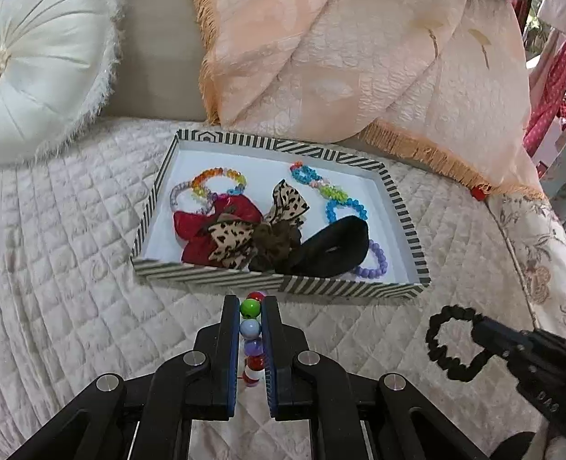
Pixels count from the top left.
Seen from the camera, the spot at pixel (x=391, y=86) lies at a depth of 16in.
The distance between the lens and the spot at pixel (x=316, y=209) is 15in.
The direct distance between the spot at pixel (x=208, y=256) and the spot at pixel (x=391, y=86) works out to 16in.
Of the spot at pixel (x=358, y=161) and the spot at pixel (x=208, y=256), the camera is closer to the spot at pixel (x=208, y=256).
The spot at pixel (x=316, y=209) and the spot at pixel (x=270, y=106) sit about 8in from each other.
The distance between the lens and the spot at pixel (x=270, y=106) is 18in.
Comparing the spot at pixel (x=331, y=103) and the spot at pixel (x=422, y=262), the smaller distance from the camera belongs to the spot at pixel (x=422, y=262).
Taking depth into account, the spot at pixel (x=422, y=262) and the spot at pixel (x=331, y=103) are 11in apart.
